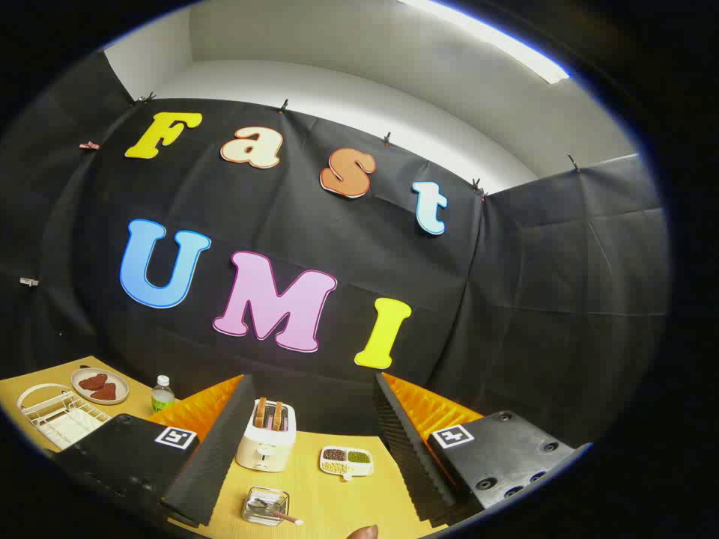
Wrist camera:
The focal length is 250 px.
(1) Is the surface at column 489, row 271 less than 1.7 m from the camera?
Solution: Yes
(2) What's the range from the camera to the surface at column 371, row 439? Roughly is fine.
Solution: 63 cm from the camera.
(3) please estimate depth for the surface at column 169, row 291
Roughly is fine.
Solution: Close to 58 cm.
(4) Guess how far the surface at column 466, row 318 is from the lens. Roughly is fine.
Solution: Close to 96 cm.
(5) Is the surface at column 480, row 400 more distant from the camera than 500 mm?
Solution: Yes
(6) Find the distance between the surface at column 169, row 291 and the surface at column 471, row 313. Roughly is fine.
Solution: Close to 113 cm.
